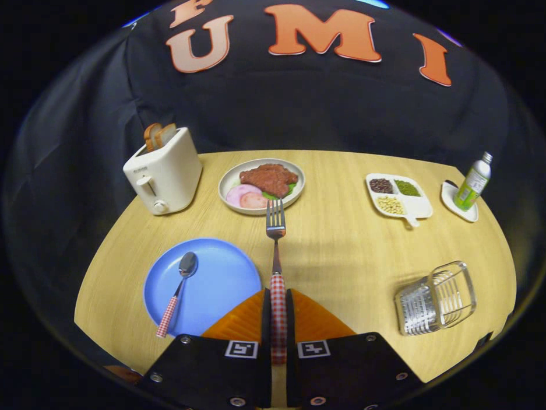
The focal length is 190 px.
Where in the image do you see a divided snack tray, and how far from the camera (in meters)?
[398, 196], 0.373 meters

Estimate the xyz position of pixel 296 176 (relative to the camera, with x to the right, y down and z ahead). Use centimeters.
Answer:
(5.8, -8.0, 46.0)

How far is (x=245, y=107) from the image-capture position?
2.066ft

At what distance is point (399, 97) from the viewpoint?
44.1 cm

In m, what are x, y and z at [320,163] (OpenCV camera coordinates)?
(0.139, -0.144, 0.544)

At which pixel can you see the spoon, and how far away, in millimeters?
[179, 287], 259 millimeters

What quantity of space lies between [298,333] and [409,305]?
22.2 centimetres

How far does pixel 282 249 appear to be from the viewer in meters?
0.326

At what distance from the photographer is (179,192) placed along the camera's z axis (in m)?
0.397

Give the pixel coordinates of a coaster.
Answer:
(447, 198)

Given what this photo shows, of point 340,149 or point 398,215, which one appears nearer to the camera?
point 398,215

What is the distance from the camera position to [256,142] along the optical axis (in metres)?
0.746

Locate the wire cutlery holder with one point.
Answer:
(435, 298)

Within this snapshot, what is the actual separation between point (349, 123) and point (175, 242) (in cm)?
67.9

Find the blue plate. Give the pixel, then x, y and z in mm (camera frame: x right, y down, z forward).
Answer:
[218,281], at (-90, 143, 280)

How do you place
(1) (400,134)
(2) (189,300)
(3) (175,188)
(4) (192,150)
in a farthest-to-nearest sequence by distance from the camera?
(1) (400,134) > (4) (192,150) > (3) (175,188) > (2) (189,300)

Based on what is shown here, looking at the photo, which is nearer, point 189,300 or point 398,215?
point 189,300

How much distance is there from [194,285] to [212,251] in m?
0.079

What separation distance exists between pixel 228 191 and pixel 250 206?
96mm

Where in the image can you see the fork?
[275, 229]

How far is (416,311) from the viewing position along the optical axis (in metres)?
0.163

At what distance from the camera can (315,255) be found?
0.308 metres

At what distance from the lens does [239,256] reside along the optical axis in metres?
0.302
